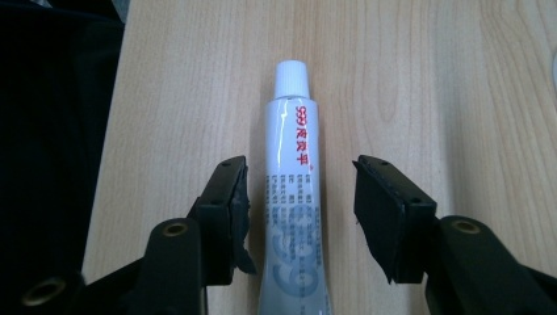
From this vantage point, how far off is the white screw cap located at <292, 80>? Reply in plain English. Answer: It's 0.110 meters away.
Estimate the distance between the camera and point <288, 84>. Reply in plain English. Answer: Depth: 0.110 meters.
how far the white screw cap located at <292, 80> from point <397, 121>
Reply in plain English. Answer: It's about 0.051 meters.
Say how far point <442, 85> is from point <406, 219>. Reply in plain English. Answer: ~0.089 meters
How far from the camera would you say point <406, 219> is? Reply in plain English. Answer: About 0.068 meters.
Estimate the distance between the camera and point <397, 121>. Reply in plain English. Answer: Maybe 0.125 meters.
Tell me how far into the scene point <212, 122> sits, measured from the camera. Reply in plain English. Answer: Somewhere near 0.126 meters.
